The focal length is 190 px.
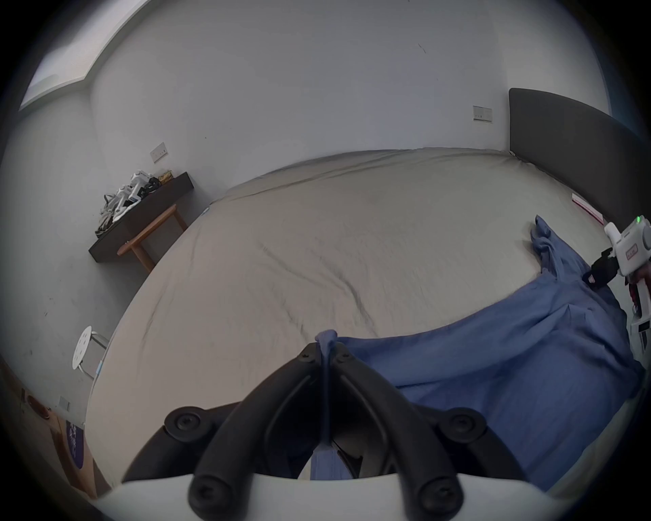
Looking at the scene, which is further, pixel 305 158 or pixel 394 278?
pixel 305 158

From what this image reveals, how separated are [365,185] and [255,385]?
0.626 metres

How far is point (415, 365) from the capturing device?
17.1cm

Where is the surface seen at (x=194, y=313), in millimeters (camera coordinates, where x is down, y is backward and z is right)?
(109, -329, -272)

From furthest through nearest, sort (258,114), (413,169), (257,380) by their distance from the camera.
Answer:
(258,114) > (413,169) > (257,380)

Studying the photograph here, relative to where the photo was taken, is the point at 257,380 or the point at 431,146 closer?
the point at 257,380

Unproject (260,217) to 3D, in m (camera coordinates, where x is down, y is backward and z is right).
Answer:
(-0.143, -0.594, -0.211)

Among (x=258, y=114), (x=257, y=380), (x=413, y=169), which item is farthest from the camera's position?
(x=258, y=114)

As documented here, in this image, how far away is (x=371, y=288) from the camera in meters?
0.293

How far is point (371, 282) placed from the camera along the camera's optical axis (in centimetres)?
30.2

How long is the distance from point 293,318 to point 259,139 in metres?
1.088

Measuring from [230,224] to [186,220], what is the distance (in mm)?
1052

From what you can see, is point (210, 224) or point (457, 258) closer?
point (457, 258)

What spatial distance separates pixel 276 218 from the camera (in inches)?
21.85

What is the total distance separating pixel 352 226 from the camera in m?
0.435

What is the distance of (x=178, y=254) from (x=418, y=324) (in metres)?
0.739

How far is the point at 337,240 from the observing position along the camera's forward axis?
40.6cm

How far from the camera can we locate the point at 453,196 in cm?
45.1

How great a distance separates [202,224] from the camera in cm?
72.4

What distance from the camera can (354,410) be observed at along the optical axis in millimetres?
64

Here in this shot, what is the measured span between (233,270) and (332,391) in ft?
1.291

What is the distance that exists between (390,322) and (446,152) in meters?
1.050

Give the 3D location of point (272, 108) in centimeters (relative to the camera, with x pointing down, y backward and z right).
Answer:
(-84.5, -82.0, -29.3)
